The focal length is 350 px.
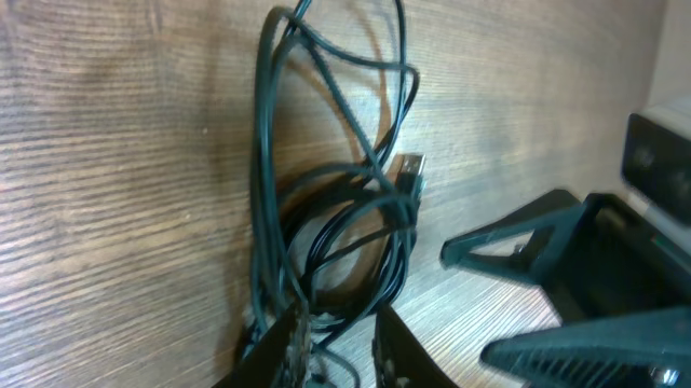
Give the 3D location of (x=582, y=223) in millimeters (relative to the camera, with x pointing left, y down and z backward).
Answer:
(-128, 16, -188)

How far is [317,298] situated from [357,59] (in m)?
0.12

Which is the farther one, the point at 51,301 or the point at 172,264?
the point at 172,264

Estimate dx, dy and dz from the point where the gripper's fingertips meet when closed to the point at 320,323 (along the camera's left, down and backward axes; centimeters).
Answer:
(1.3, 3.4, -8.7)

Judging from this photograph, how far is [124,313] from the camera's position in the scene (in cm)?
12.3

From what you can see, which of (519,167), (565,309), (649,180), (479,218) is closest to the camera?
(649,180)

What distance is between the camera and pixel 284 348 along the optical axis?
71 mm

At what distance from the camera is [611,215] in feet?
0.58

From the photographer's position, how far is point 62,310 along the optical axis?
11.1 centimetres

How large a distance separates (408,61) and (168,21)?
12.8 centimetres

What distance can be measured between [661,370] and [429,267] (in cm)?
13.5

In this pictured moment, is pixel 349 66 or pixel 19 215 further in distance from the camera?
pixel 349 66

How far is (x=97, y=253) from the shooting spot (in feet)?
0.38

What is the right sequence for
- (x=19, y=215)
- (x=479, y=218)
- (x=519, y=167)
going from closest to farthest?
(x=19, y=215)
(x=479, y=218)
(x=519, y=167)

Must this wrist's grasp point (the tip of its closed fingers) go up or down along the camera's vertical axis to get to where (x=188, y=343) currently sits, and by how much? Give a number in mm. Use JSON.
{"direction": "down", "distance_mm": 27}

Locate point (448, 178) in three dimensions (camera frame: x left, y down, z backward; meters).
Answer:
(-0.073, -0.012, -0.249)

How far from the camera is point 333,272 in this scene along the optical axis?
0.19m

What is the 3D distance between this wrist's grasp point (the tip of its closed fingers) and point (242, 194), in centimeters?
7.4

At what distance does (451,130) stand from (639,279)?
0.436 ft

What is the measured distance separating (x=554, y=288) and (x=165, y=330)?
0.20 m

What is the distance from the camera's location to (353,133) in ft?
0.59

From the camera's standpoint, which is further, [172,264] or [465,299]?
[465,299]

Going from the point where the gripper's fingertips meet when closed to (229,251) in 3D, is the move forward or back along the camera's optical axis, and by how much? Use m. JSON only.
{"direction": "forward", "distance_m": 0.051}

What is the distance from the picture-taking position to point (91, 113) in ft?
0.35

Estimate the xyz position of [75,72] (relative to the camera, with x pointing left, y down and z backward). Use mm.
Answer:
(80, -36, -103)

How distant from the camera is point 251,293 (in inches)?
6.16

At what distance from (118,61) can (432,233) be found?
204 mm
